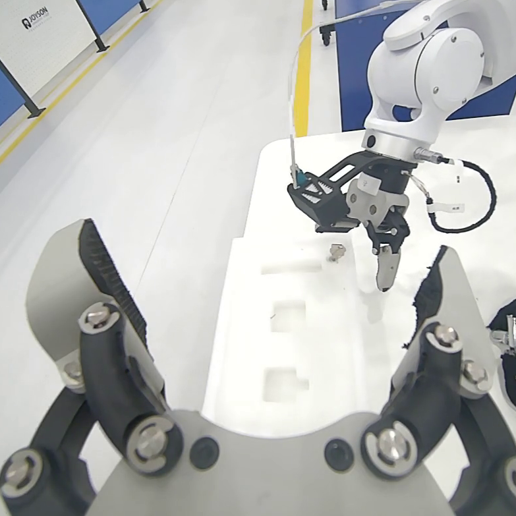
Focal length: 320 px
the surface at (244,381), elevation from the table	2.9 centimetres.
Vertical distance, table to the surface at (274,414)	3.5 centimetres.
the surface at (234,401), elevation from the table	3.3 centimetres.
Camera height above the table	44.1 centimetres.
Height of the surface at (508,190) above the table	0.0 centimetres.
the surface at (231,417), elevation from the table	3.5 centimetres.
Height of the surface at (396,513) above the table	37.1 centimetres.
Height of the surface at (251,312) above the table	2.9 centimetres.
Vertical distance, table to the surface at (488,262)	0.0 centimetres.
